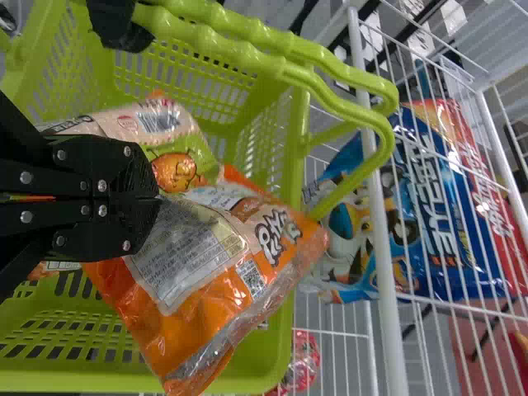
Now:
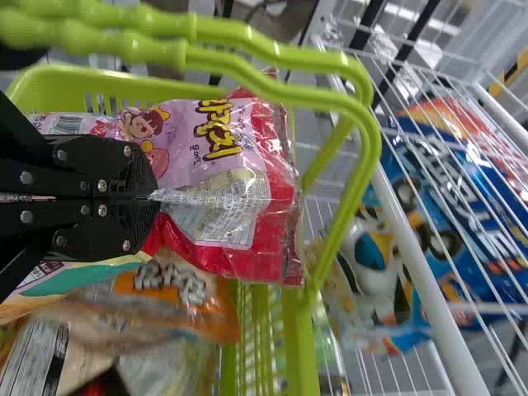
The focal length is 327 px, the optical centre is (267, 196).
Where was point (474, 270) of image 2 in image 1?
[420, 258]
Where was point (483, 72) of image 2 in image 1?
[489, 83]
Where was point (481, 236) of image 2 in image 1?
[434, 233]
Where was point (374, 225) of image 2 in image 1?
[352, 199]
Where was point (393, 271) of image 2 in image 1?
[357, 242]
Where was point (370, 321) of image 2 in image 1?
[326, 276]
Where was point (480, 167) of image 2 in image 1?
[454, 175]
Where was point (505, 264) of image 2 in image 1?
[444, 259]
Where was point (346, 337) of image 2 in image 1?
[303, 282]
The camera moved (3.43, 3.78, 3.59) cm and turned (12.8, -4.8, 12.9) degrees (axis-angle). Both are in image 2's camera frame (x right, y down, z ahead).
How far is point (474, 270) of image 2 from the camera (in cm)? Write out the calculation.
In image 1: (420, 258)
Lens distortion: small
With the camera's turn undone = (420, 258) rotated by (-12.8, 4.8, -12.9) degrees = (485, 298)
Disparity in y = 298 - 270 = 28 px
Pixels from centre = 298 - 196 = 102 px
Depth = (focal length * move down - pixels from centre * move ahead) / disparity = (327 * 3.78 - 102 * 3.59) / 28 = (1236.06 - 366.18) / 28 = 869.88 / 28 = 31.1 cm
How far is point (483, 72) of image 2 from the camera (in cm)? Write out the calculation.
In image 1: (489, 83)
Lens distortion: small
With the camera's turn undone = (489, 83) rotated by (-12.8, 4.8, -12.9) degrees = (491, 107)
Disparity in y = 107 - 72 = 35 px
Pixels from centre = 107 - 196 = -89 px
Depth = (focal length * move down - pixels from centre * move ahead) / disparity = (327 * 3.78 - (-89) * 3.59) / 35 = (1236.06 - (-319.51)) / 35 = 1555.57 / 35 = 44.4 cm
